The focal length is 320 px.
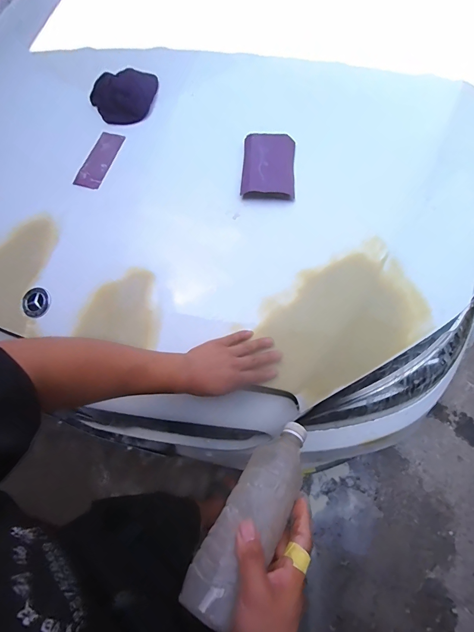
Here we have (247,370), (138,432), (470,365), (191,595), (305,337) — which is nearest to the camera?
(191,595)

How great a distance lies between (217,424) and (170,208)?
1.649 ft

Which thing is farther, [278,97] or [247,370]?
[278,97]

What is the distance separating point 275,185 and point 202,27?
937mm

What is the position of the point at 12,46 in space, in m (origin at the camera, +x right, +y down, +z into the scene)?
(-0.663, -0.797, 0.974)

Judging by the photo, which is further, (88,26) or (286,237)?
(88,26)

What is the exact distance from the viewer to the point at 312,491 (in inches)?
47.50

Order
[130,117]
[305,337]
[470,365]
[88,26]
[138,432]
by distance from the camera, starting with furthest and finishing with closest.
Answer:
[470,365] > [88,26] > [138,432] > [130,117] > [305,337]

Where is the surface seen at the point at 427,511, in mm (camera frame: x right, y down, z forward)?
(695, 714, 1158)

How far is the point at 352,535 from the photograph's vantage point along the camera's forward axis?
1.143 meters

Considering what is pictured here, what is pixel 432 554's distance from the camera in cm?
109.6

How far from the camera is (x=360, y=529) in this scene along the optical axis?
1.147 metres

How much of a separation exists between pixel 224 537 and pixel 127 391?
0.204m

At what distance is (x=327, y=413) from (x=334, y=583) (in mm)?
825

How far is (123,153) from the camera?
0.699 meters

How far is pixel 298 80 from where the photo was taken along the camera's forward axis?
76.5 centimetres

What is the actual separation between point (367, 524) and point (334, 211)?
43.09 inches

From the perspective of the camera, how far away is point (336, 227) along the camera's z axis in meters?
0.892

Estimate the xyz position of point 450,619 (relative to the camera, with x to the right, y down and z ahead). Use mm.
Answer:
(702, 999, 1040)

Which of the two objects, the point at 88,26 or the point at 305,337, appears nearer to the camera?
the point at 305,337

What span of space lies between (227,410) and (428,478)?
1028mm

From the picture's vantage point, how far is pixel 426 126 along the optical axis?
2.462ft

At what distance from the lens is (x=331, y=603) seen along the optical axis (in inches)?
41.92
